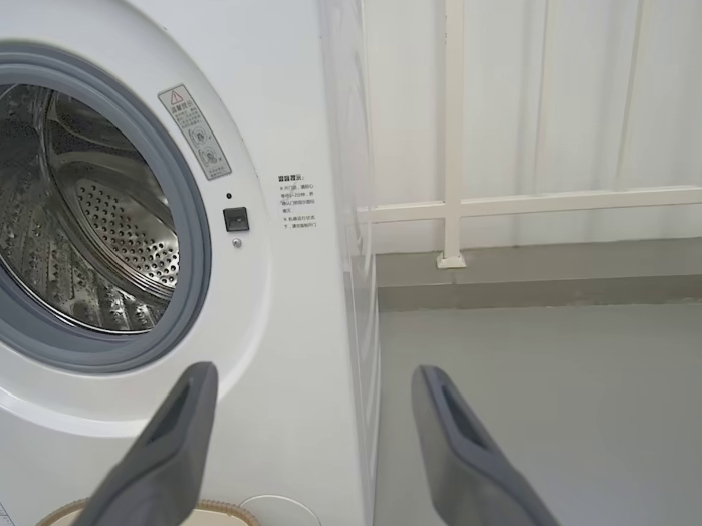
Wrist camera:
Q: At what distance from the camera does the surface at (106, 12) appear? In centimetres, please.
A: 37.8
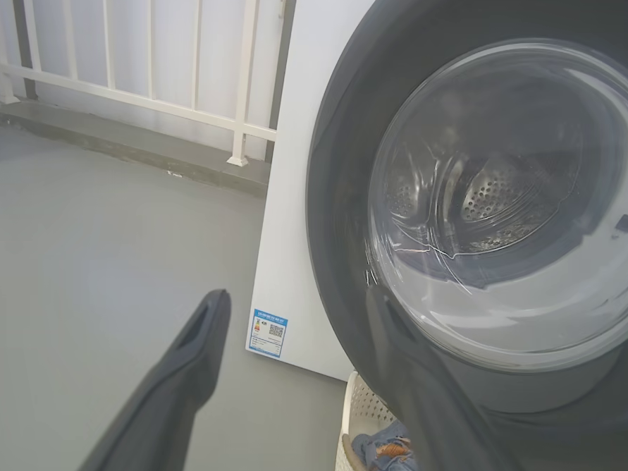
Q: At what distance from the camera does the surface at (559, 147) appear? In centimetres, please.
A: 44.0
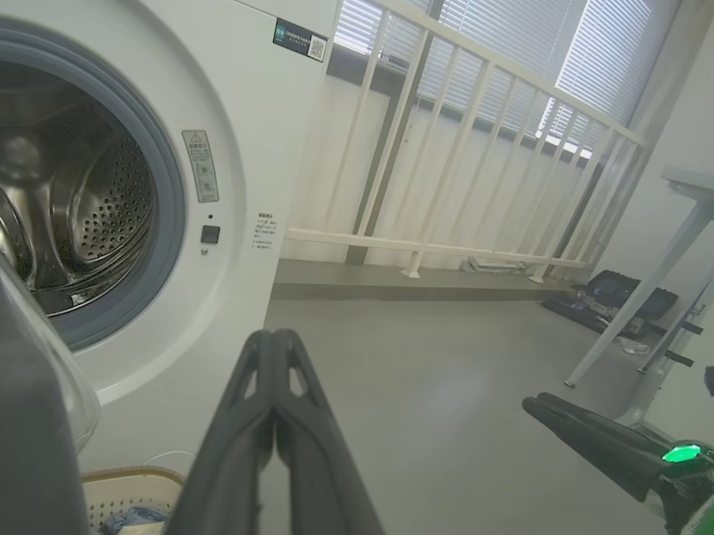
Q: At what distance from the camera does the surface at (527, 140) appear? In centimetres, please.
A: 184.5
